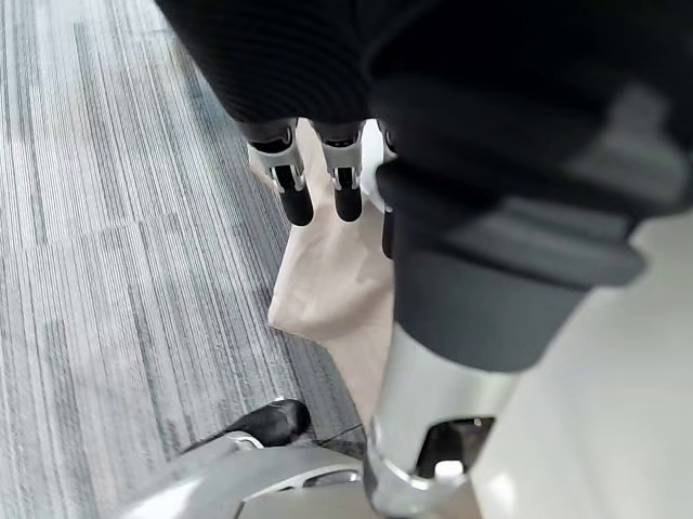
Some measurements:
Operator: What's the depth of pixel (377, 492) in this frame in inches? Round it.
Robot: approx. 4 in
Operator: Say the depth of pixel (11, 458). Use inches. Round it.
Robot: approx. 19 in
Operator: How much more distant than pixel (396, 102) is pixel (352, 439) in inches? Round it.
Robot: approx. 20 in
